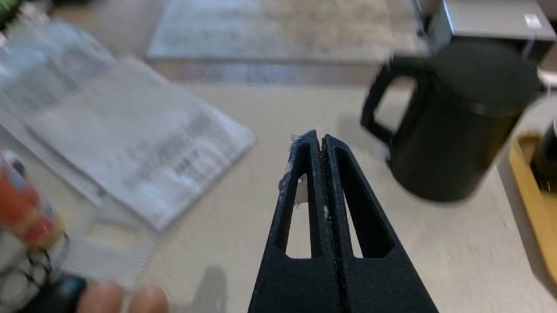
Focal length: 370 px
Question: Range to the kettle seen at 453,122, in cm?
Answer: The kettle seen at 453,122 lies at roughly 41.0 centimeters from the camera.

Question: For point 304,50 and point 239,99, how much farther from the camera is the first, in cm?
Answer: Point 304,50 sits deeper in the scene than point 239,99, by 140.9 centimeters.

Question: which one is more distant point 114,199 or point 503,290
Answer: Between point 114,199 and point 503,290, the more distant from the lens is point 114,199.

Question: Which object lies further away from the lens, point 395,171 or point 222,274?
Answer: In this photo, of point 395,171 and point 222,274, the more distant one is point 395,171.

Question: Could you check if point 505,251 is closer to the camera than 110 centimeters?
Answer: Yes

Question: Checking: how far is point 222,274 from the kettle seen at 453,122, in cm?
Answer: Measured point to point, point 222,274 and the kettle seen at 453,122 are 33.5 centimeters apart.

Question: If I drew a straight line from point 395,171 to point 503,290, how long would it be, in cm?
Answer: The actual distance between point 395,171 and point 503,290 is close to 20.5 centimeters.

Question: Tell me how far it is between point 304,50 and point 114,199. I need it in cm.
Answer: As the crow flies, point 304,50 to point 114,199 is 171.8 centimeters.

